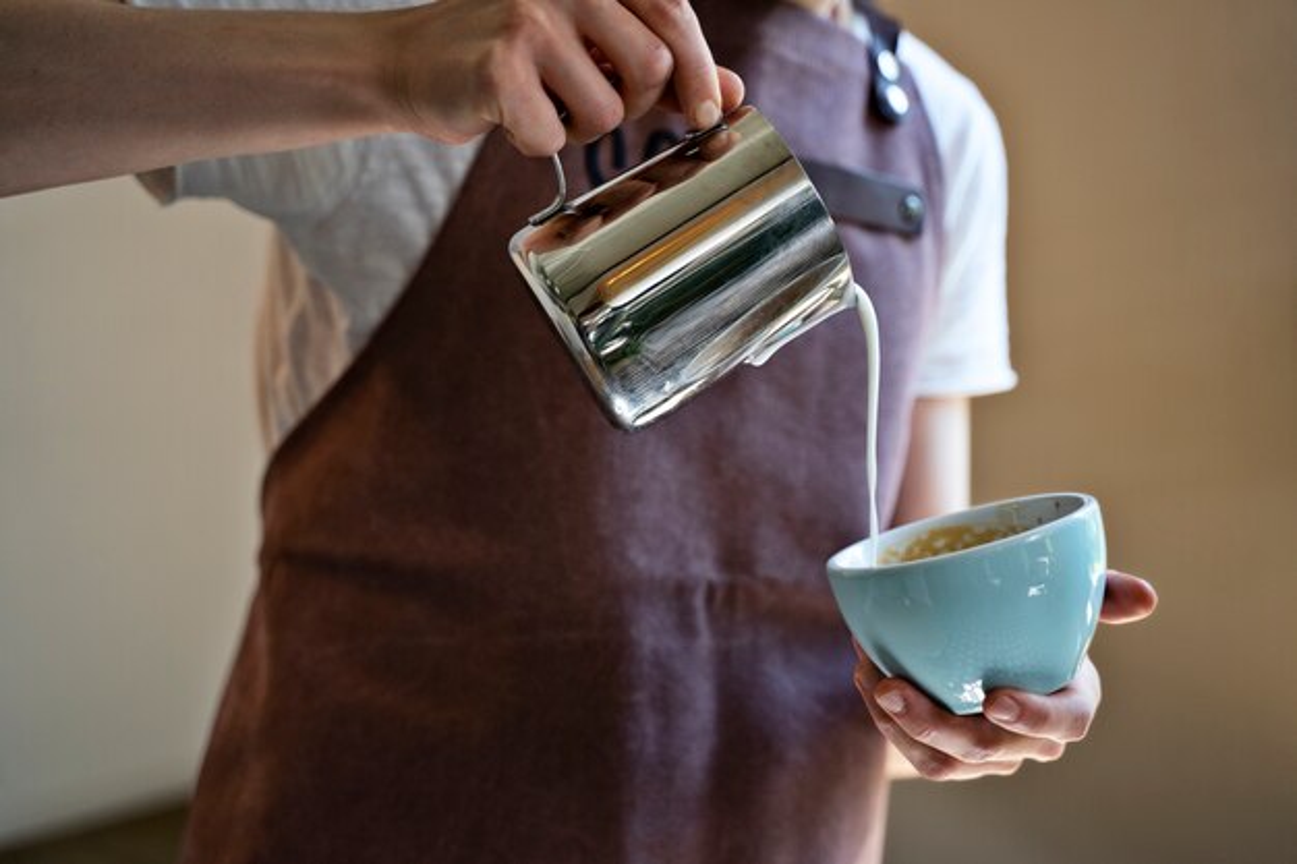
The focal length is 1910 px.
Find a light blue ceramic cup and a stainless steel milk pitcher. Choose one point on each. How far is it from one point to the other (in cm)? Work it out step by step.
Light blue ceramic cup: at (981, 599), depth ≈ 69.1 cm
Stainless steel milk pitcher: at (684, 266), depth ≈ 67.5 cm
Offset across the image ≈ 16.1 cm
Depth offset = 69.1 - 67.5 = 1.6 cm
Distance = sqrt(offset across the image^2 + depth offset^2) = sqrt(16.1^2 + 1.6^2) = 16.2 cm
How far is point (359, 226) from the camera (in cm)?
84.1
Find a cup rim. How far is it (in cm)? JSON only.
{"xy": [962, 552], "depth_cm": 68.6}
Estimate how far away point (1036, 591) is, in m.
0.693
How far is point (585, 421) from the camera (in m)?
0.850
